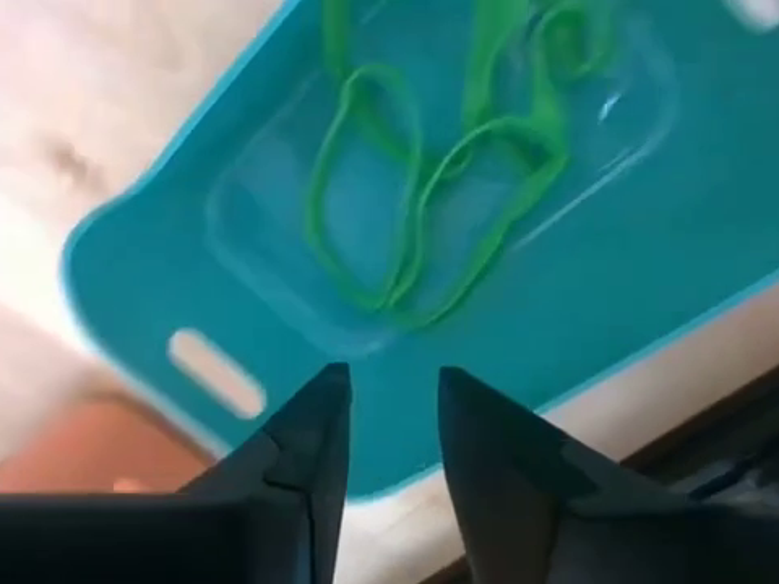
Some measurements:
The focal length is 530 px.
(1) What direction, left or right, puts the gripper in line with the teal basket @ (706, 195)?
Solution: Right
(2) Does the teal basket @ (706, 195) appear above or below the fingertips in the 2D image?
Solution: Above
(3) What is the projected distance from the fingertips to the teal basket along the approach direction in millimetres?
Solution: Roughly 26mm
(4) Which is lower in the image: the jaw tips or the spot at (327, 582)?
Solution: The spot at (327, 582)
